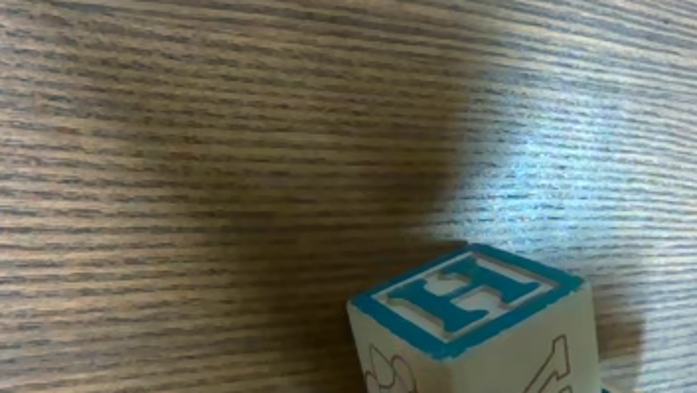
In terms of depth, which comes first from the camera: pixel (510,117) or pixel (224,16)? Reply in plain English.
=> Pixel (224,16) is closer.
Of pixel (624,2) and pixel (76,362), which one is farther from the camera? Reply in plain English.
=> Pixel (624,2) is more distant.
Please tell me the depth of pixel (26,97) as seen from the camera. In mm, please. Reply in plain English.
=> The camera is 85 millimetres from pixel (26,97).
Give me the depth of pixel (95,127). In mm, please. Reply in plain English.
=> That's 89 millimetres.
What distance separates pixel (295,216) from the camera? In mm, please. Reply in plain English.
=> Maybe 104 millimetres.
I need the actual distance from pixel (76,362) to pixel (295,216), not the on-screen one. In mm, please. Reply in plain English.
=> That's roughly 38 millimetres.
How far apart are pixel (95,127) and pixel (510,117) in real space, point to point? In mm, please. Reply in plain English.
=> It comes to 73 millimetres.
